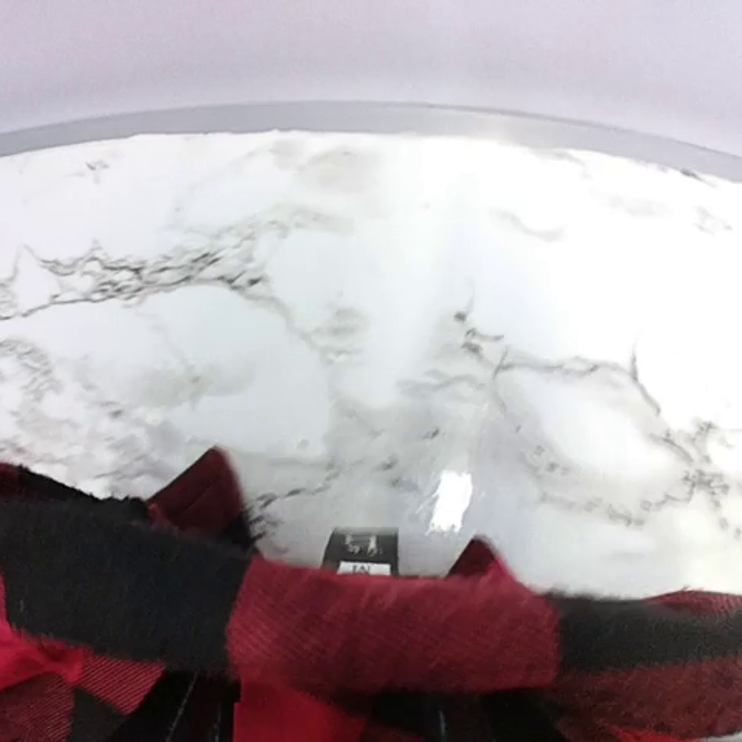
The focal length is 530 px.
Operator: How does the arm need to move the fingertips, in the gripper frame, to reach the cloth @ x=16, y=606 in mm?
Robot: Left by 46 mm, up by 28 mm, back by 19 mm.
